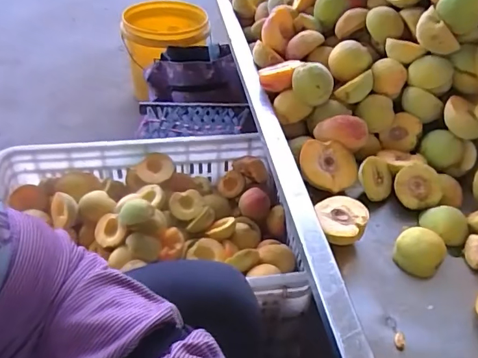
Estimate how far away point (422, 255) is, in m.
0.502
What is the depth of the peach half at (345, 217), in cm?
53.7
